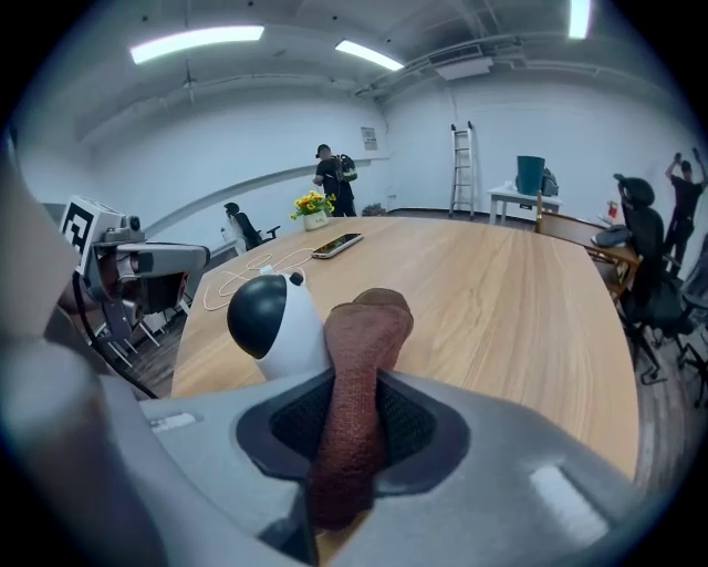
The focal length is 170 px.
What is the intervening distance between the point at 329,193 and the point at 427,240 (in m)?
2.51

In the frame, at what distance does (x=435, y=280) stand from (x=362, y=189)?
3.83 metres

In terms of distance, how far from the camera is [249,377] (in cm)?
16.4

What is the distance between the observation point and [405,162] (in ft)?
11.11

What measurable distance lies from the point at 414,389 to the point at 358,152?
4139mm

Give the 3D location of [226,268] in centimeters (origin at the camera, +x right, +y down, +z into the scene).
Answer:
(-56.2, -7.2, 61.8)

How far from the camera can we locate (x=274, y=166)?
2.24 meters

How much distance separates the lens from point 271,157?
2.15 meters

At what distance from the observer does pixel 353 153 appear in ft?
9.71

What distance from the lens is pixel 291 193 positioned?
8.593 feet

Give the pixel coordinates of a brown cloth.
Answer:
(356, 378)

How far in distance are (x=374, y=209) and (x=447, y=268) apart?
3792 mm

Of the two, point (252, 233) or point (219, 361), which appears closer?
point (219, 361)

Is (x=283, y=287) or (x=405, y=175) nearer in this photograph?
(x=283, y=287)

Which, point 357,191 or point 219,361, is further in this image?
point 357,191

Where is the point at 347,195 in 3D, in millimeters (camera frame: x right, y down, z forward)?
(-128, -1441, 2496)

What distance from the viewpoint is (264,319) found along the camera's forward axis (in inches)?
3.53

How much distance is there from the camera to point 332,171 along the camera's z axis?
7.136 ft
